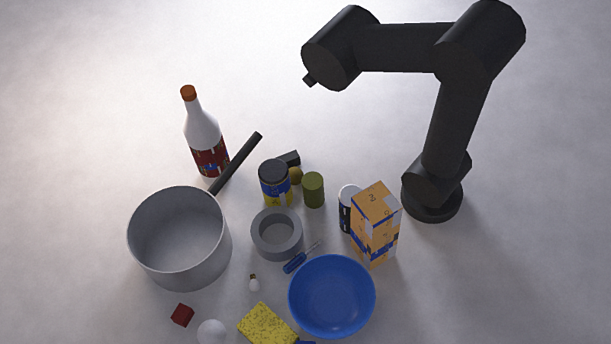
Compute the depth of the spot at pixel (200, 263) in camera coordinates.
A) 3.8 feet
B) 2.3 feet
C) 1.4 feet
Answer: A
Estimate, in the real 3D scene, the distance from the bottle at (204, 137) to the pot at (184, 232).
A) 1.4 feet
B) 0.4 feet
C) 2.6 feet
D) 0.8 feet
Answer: D
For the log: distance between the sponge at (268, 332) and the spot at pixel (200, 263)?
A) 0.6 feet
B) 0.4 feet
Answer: A
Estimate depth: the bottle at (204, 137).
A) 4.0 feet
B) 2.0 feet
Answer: A
